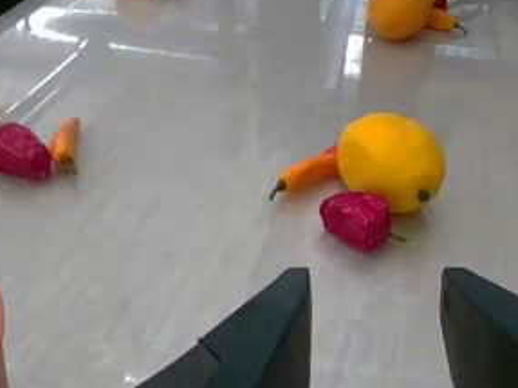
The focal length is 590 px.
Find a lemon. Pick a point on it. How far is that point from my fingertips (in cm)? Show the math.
Where the fingertips would meet: pixel (378, 304), depth ≈ 11.0 cm
Lemon: pixel (388, 154), depth ≈ 30.1 cm
Forward = object depth - fingertip depth = 30.1 - 11.0 = 19.1 cm
Right of the fingertips ≈ 2.3 cm
Down from the fingertips ≈ -4.4 cm
Distance = sqrt(forward^2 + right^2 + down^2) = sqrt(19.1^2 + 2.3^2 + (-4.4)^2) = 19.7 cm
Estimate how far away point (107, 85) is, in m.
0.424
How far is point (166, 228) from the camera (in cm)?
30.4
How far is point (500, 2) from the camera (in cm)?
61.1
